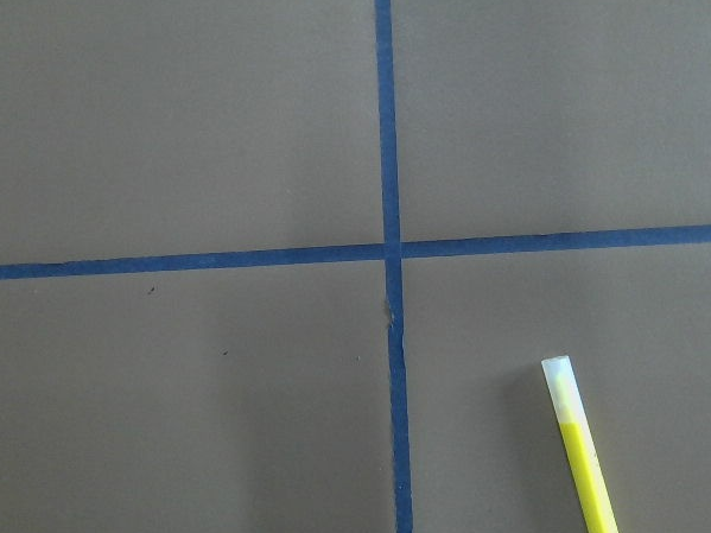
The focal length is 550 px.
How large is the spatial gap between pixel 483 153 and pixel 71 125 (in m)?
0.28

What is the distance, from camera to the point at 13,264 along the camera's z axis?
0.38m

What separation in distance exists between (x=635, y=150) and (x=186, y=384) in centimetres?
31.3

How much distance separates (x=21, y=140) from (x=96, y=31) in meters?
0.09

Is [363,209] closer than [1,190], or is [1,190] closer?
[363,209]

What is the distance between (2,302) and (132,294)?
0.10 meters

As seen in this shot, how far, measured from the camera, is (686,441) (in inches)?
12.35

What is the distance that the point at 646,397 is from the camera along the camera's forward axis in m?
0.32

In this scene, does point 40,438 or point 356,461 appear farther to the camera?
point 40,438

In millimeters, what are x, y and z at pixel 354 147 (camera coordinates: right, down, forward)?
(-1, -76, 350)

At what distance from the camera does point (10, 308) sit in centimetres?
37.4

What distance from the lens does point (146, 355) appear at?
1.179 ft

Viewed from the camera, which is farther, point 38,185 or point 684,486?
point 38,185

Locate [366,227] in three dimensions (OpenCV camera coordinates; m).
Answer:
(0.007, -0.025, 0.346)

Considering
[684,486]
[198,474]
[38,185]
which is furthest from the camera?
[38,185]

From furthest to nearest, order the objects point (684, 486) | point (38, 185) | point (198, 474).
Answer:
point (38, 185) > point (198, 474) > point (684, 486)

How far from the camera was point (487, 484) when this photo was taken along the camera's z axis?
0.33m

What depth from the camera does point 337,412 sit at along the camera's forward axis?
1.117ft

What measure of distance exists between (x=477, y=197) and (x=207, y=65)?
0.20 meters

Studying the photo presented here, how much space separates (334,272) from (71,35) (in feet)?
0.82

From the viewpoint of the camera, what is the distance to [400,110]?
348 mm

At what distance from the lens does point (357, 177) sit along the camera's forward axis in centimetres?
34.8

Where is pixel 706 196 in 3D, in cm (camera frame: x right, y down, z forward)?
(20.5, -4.1, 32.1)
